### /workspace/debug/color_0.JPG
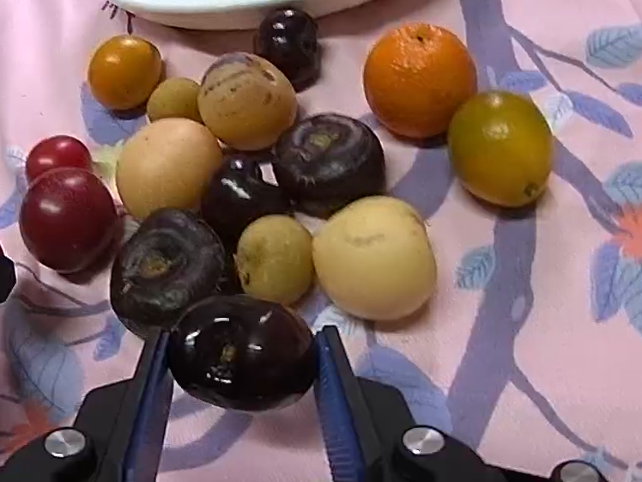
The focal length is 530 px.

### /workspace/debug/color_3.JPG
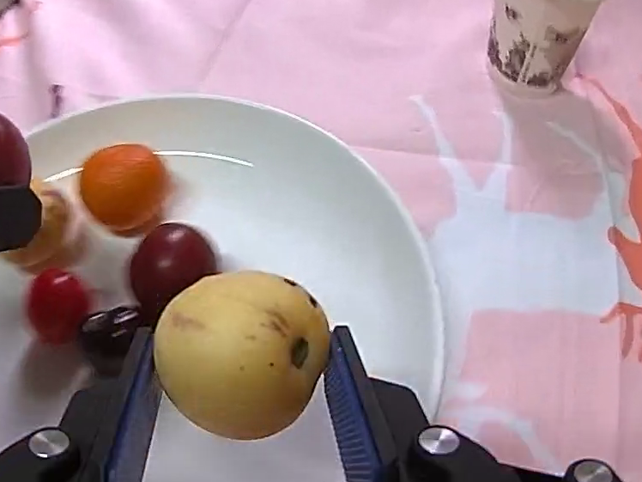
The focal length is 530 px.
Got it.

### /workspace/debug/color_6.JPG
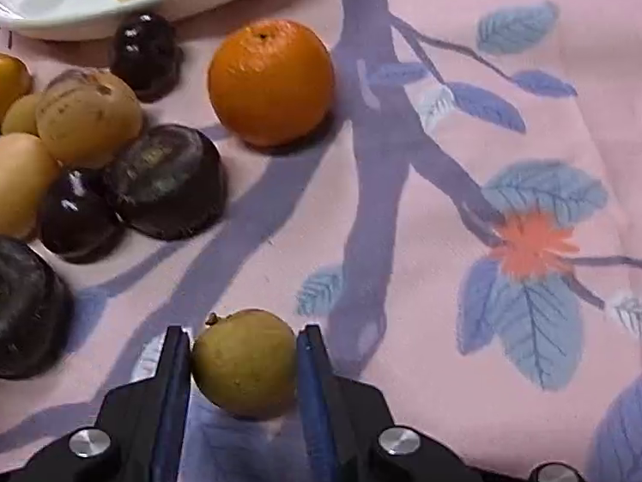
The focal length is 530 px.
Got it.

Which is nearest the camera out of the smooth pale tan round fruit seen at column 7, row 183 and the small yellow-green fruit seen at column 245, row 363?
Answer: Going with the small yellow-green fruit.
